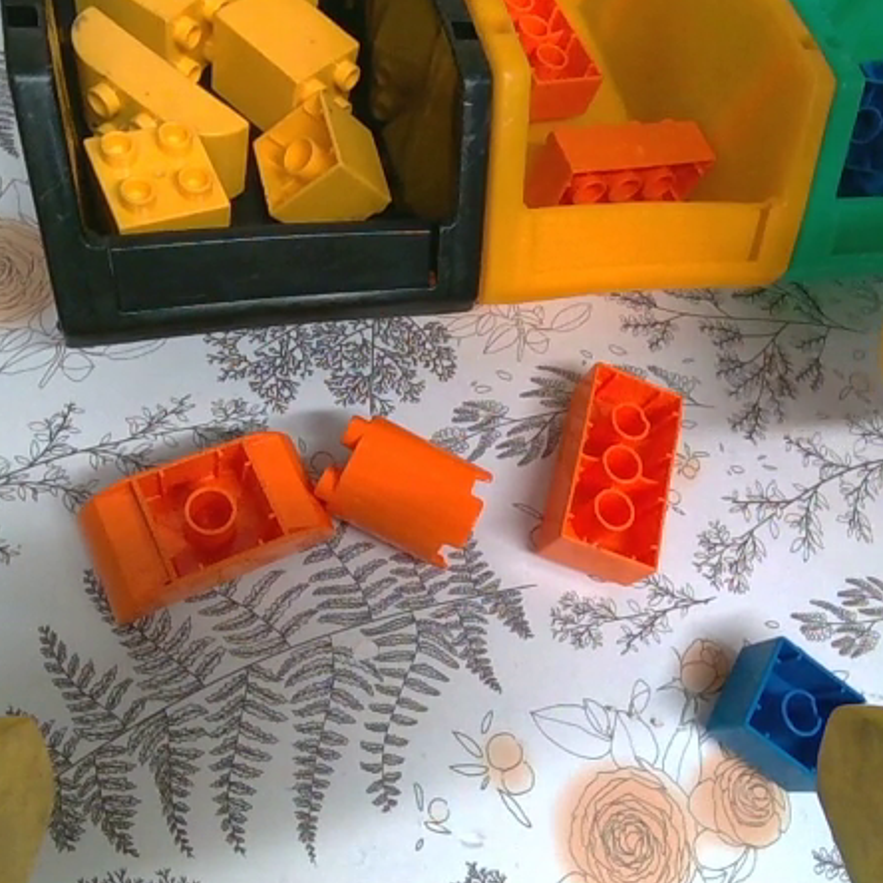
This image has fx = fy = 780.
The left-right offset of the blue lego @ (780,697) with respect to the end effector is 10 centimeters to the right.
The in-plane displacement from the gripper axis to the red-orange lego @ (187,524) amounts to 6 centimeters to the left and 3 centimeters down.
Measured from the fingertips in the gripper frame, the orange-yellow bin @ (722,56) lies 11 centimeters to the right, 8 centimeters up and 24 centimeters forward.
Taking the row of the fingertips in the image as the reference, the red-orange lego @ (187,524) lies above it.
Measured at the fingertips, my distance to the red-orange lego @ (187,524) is 12 centimeters.
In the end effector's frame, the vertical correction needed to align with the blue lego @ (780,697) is 9 centimeters down.
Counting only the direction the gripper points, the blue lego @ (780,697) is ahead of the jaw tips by 10 centimeters.
